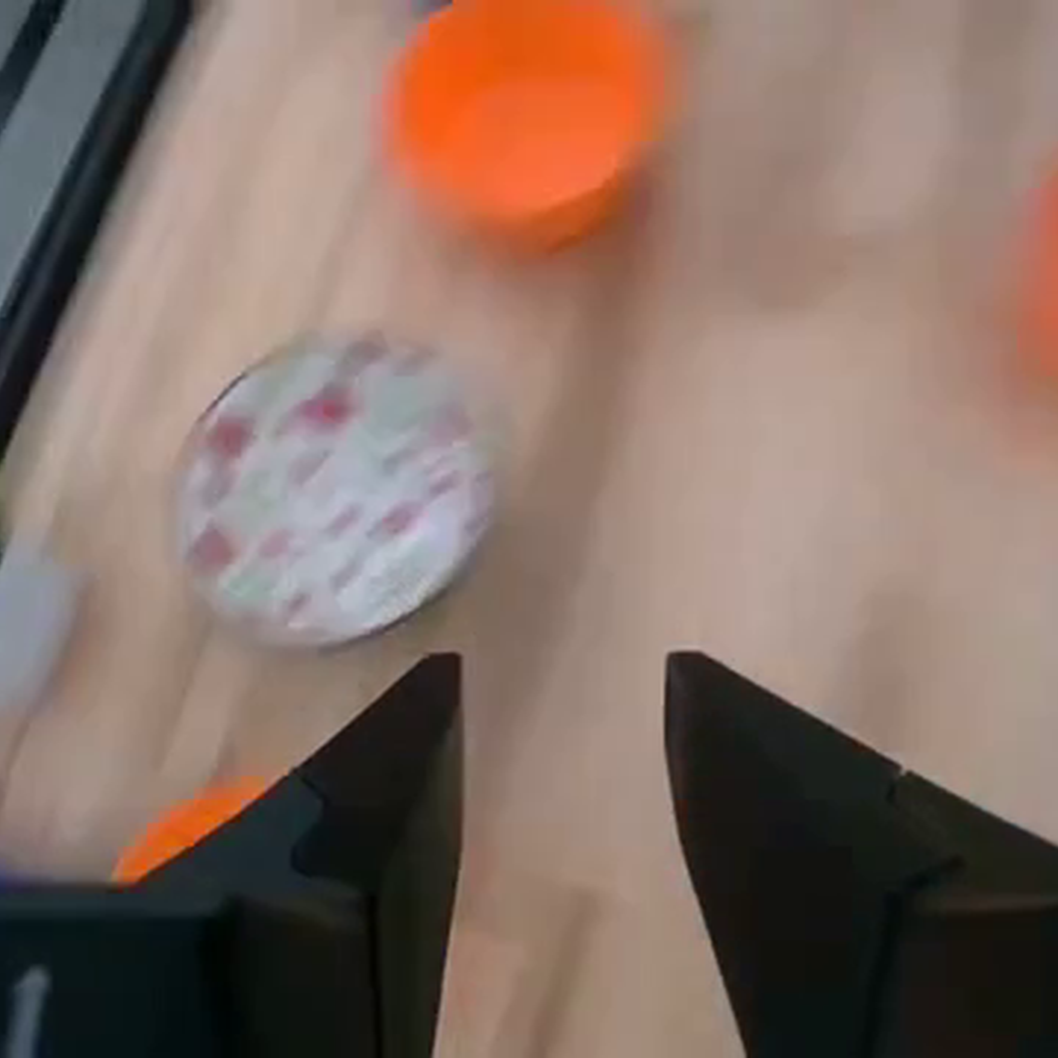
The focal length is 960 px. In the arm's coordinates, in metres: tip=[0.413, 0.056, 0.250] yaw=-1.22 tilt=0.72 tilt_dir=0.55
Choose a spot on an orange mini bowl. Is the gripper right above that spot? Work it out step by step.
Orange mini bowl: pixel (524, 101)
Spot straight below the gripper: (633, 834)
Gap right in the picture ~ -0.030 m
Gap up in the picture ~ 0.305 m
Picture right, in the arm's axes = (cos(yaw), sin(yaw)) = (cos(-1.22), sin(-1.22)) = (0.344, -0.939)
Picture up, in the arm's axes = (-sin(yaw), cos(yaw)) = (0.939, 0.344)
Move = gap right * picture right + gap up * picture up = -0.030 * (0.344, -0.939) + 0.305 * (0.939, 0.344) = (0.276, 0.133) m
New position = tip + move = (0.413, 0.056) + (0.276, 0.133) = (0.689, 0.189) m
Distance to move = sqrt(0.276**2 + 0.133**2) = 0.306 m
Lined up (within 0.02 m)? 0.306 >= 0.02, so no
